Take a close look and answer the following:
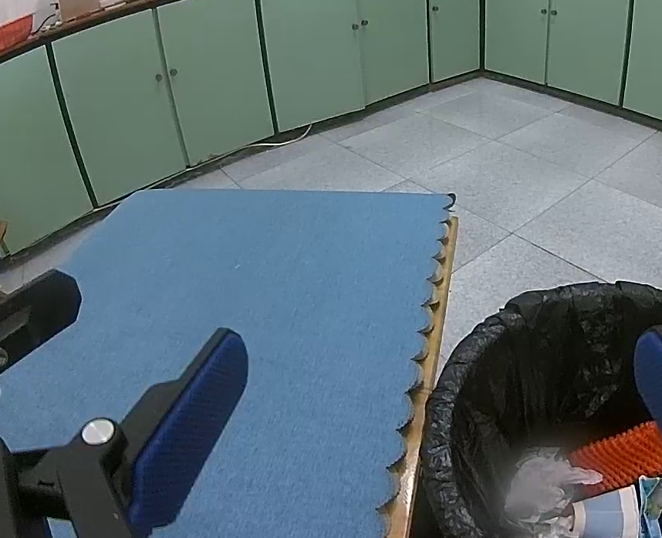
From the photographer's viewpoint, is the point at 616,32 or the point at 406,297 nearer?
the point at 406,297

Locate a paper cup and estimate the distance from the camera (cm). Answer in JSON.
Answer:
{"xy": [610, 520], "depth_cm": 38.7}

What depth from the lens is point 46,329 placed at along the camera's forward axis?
12.8 cm

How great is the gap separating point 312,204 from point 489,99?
1.942 metres

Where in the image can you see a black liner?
(479, 470)

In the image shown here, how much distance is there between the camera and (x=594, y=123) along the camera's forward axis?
1.871 metres

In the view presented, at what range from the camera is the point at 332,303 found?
0.507 meters

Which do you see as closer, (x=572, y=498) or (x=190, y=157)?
(x=572, y=498)

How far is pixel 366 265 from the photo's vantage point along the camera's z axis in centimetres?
54.7

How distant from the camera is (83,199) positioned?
1713 mm

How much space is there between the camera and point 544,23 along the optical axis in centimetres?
199.8

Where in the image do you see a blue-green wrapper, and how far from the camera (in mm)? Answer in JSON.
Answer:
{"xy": [653, 532], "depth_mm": 359}

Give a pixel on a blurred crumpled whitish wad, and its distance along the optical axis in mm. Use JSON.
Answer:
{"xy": [541, 485], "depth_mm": 450}

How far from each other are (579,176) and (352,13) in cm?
123.4

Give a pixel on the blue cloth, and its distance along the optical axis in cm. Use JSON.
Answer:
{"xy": [255, 316], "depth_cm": 51.0}

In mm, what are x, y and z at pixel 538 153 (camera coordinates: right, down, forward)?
(824, -459, 1726)

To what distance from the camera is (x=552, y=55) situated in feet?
6.764

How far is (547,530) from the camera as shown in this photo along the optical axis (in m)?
0.411

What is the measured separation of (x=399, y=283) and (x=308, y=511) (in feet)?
0.875

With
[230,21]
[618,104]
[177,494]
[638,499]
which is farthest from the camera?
[618,104]

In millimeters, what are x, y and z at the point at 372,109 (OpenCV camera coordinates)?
(195, -808, 2310)

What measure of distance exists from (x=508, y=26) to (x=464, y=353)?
2.429m
